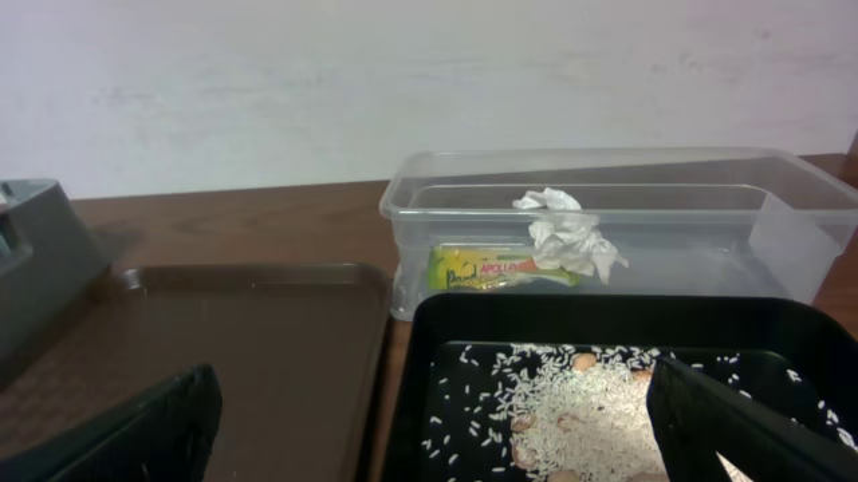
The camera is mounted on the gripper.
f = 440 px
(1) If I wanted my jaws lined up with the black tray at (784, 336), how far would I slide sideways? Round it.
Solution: 25 cm right.
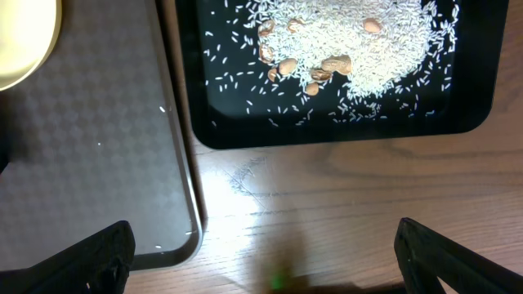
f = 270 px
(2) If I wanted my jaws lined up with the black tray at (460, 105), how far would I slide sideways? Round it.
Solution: 20 cm right.
